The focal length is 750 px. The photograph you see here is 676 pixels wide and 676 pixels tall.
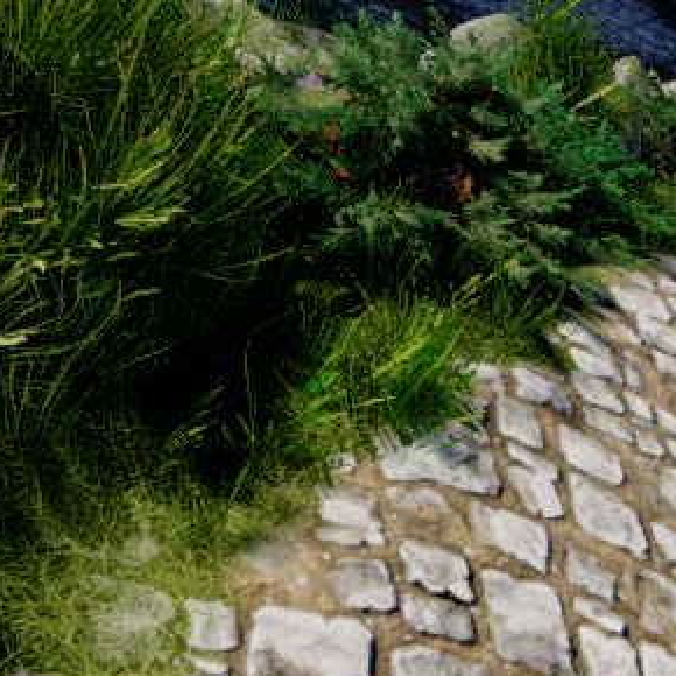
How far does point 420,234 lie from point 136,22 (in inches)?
72.7

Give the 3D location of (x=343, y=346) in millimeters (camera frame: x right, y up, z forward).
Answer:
(14, -19, 3350)

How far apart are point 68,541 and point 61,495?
165mm

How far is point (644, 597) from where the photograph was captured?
9.83ft

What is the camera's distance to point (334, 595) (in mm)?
2397

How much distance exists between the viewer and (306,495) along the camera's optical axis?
281cm

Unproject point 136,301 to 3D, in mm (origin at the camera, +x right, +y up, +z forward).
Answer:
(-867, 166, 3122)

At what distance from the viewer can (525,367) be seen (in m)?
3.81

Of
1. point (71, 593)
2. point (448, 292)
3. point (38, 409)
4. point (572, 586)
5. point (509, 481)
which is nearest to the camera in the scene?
point (71, 593)

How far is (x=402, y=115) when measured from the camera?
4.22 meters

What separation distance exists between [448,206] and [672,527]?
2.06 meters

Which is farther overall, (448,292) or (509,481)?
(448,292)

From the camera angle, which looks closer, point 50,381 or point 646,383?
point 50,381

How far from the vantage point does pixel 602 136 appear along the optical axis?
6.17 m

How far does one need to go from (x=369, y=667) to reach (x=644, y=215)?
15.1ft

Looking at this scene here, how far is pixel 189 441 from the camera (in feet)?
9.48

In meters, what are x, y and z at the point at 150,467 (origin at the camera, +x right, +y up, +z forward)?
(-0.69, -0.45, 2.72)

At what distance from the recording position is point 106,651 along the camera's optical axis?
2114 millimetres

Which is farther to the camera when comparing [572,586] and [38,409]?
[572,586]

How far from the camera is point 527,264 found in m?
4.33

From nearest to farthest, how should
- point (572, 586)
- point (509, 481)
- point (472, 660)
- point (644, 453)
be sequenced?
1. point (472, 660)
2. point (572, 586)
3. point (509, 481)
4. point (644, 453)

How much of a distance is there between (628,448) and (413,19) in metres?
13.0

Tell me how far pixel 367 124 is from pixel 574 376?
5.95 ft
